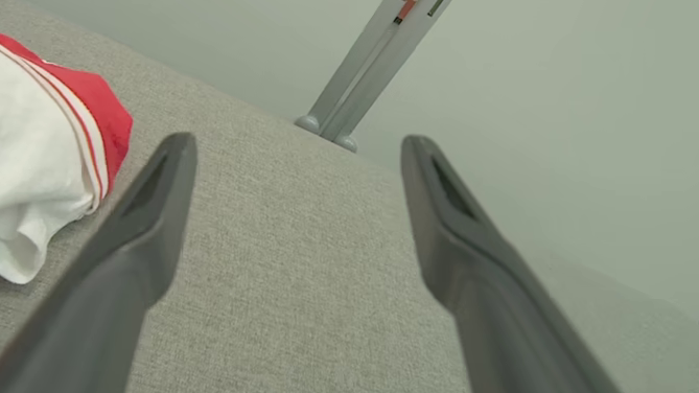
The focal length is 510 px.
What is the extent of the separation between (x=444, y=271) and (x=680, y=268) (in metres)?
1.17

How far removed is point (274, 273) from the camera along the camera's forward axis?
30.3 centimetres

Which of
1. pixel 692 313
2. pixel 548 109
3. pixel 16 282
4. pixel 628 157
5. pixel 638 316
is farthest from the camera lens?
pixel 692 313

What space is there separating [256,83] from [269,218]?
458 millimetres

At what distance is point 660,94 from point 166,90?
762 millimetres

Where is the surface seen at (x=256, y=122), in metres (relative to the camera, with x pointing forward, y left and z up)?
(0.430, 0.079, 0.063)

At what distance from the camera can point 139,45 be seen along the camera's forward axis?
2.242 feet

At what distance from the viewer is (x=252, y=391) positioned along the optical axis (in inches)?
9.65

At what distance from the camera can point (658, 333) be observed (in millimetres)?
595

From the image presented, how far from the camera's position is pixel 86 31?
0.39 m

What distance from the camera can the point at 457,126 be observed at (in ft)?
2.70

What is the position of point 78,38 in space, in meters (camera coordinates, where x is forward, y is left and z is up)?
(0.370, 0.215, 0.125)

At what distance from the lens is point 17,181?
0.17m

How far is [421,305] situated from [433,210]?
11.18 inches

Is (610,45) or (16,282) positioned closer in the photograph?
(16,282)

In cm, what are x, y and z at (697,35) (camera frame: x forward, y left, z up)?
(76.8, -50.1, 23.5)

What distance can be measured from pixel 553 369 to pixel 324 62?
0.71 m

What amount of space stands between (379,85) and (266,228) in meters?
0.49

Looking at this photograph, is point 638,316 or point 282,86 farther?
point 282,86

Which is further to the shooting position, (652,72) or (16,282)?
(652,72)

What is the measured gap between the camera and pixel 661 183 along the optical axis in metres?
0.94

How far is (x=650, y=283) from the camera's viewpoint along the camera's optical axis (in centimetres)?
109.3

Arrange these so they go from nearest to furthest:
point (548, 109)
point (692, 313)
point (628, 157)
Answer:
point (548, 109) < point (628, 157) < point (692, 313)
